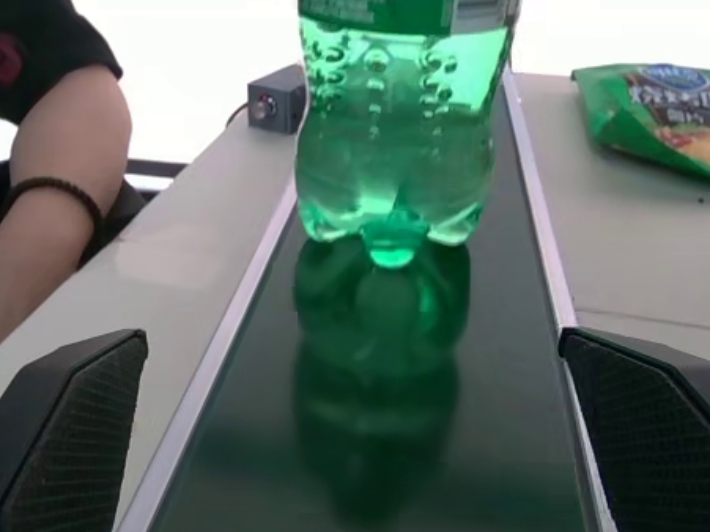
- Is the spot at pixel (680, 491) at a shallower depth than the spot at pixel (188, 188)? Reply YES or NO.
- YES
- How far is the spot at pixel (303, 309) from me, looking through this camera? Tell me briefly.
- Estimated at 174 mm.
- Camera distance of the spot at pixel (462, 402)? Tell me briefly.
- Roughly 144 mm from the viewpoint.
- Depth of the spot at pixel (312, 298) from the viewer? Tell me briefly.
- The depth is 179 mm.
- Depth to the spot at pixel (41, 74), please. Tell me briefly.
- I'd estimate 532 mm.
